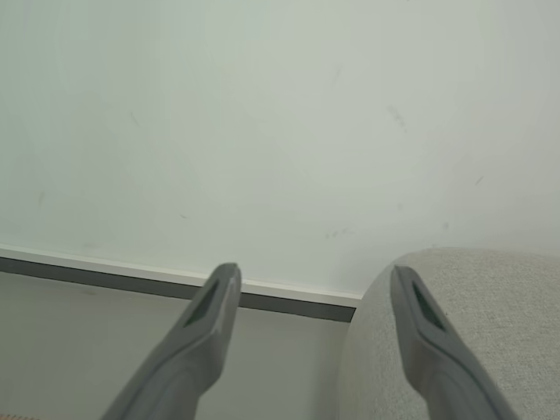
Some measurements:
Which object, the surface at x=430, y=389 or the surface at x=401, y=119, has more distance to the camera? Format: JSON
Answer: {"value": "surface at x=401, y=119"}
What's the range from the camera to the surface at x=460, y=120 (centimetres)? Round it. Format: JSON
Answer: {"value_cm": 58}
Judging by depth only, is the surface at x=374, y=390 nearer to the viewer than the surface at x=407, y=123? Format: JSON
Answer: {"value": true}
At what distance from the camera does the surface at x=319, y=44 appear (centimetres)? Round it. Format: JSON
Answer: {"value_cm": 58}
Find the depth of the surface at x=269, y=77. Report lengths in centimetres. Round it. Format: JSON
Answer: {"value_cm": 61}
